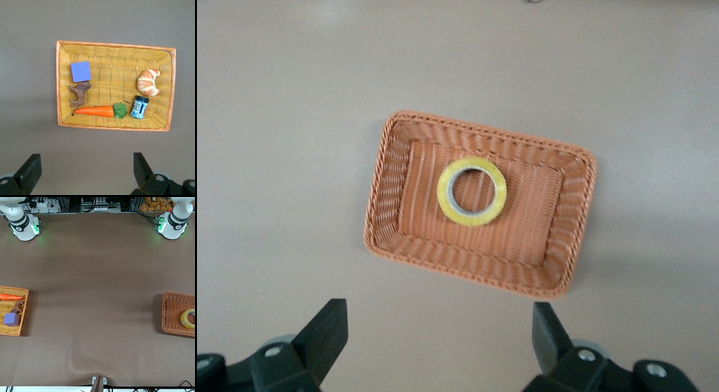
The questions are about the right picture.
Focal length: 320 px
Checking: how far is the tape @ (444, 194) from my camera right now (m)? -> 0.545m from the camera.
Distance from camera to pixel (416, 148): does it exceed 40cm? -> Yes
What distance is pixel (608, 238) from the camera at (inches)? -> Somewhere near 21.4in.
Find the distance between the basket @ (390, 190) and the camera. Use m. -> Looks like 0.551m.
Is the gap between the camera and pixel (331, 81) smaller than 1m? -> Yes
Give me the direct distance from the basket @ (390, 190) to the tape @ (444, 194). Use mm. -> My estimate is 95mm.
